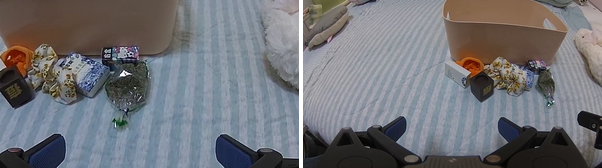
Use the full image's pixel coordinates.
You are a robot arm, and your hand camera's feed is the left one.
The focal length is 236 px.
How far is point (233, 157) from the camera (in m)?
0.11
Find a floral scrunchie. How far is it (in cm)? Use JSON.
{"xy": [50, 75], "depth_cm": 28.5}
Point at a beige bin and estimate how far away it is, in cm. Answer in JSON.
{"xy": [88, 12], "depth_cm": 27.9}
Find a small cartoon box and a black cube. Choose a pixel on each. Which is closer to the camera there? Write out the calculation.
Small cartoon box: pixel (120, 55), depth ≈ 31.8 cm
Black cube: pixel (15, 86), depth ≈ 27.1 cm
Depths: 27.1 < 31.8
Answer: black cube
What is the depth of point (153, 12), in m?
0.28
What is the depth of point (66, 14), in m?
0.28
